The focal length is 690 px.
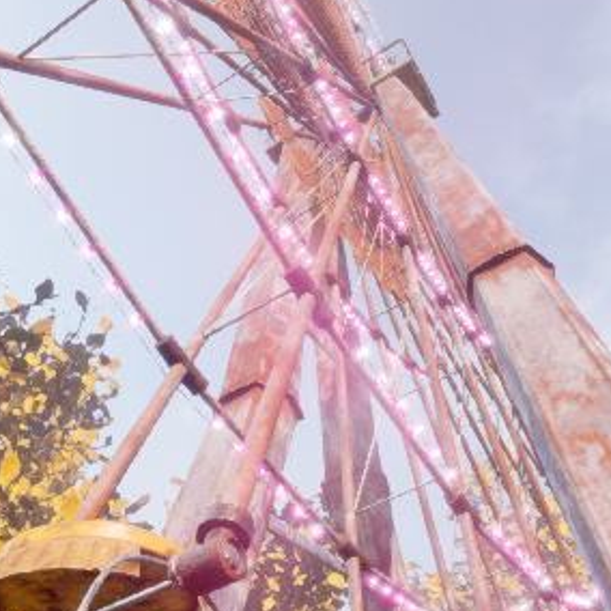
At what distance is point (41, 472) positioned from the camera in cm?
4616

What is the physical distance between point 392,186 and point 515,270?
7.60m

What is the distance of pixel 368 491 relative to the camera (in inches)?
655

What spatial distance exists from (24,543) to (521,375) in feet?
22.5

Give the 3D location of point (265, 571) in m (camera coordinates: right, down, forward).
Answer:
(-2.03, 14.18, 35.42)

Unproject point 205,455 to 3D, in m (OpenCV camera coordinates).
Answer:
(-1.84, 2.88, 12.99)

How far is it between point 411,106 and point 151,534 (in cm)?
1726

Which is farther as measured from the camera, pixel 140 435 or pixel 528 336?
pixel 528 336

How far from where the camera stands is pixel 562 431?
7916 millimetres

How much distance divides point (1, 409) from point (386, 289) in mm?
29888

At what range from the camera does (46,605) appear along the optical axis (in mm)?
4814

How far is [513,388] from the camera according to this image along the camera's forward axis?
10038 mm

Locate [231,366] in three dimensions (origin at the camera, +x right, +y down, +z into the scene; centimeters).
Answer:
(-158, 143, 1537)

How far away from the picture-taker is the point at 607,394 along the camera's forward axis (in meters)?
7.98

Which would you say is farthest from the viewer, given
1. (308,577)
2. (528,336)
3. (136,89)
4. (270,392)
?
(308,577)

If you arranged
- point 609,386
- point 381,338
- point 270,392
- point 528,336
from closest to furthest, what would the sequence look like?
1. point 270,392
2. point 609,386
3. point 528,336
4. point 381,338

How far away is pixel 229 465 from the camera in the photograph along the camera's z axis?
12.2 m

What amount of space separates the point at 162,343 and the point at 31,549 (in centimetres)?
486

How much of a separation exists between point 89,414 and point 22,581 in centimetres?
4528

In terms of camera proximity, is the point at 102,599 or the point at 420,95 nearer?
the point at 102,599

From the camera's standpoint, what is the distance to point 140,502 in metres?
54.5

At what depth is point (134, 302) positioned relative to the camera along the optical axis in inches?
354
